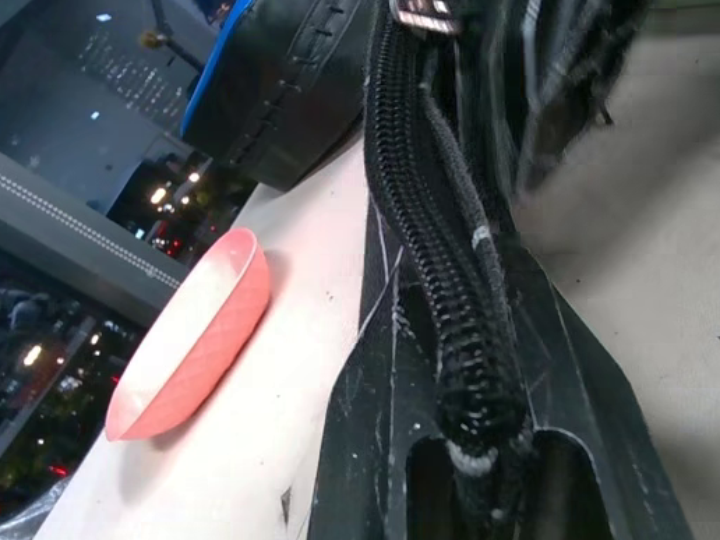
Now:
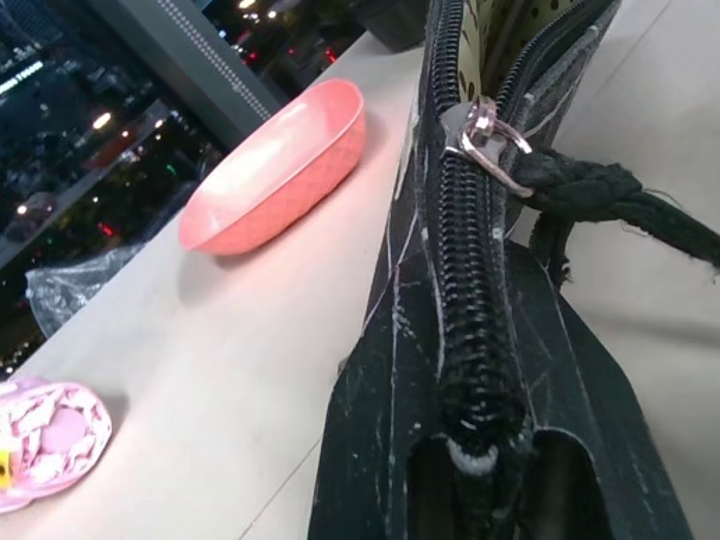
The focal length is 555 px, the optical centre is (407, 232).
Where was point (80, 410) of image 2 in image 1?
out of view
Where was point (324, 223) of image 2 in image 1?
[248, 366]
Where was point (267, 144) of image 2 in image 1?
[182, 312]
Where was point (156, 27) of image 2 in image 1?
[58, 239]
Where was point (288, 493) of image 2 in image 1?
out of view
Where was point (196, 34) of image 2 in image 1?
[99, 235]
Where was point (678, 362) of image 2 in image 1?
hidden
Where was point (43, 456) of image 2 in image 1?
out of view
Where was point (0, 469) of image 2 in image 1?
out of view
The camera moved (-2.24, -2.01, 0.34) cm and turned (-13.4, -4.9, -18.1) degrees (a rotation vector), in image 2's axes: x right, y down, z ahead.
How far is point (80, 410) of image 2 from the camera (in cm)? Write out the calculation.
Match in image 1: out of view, so can't triangulate
Depth by eye ≈ 26.2 cm
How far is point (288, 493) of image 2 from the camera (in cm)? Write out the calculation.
Match in image 1: out of view, so can't triangulate
Depth by eye ≈ 17.6 cm
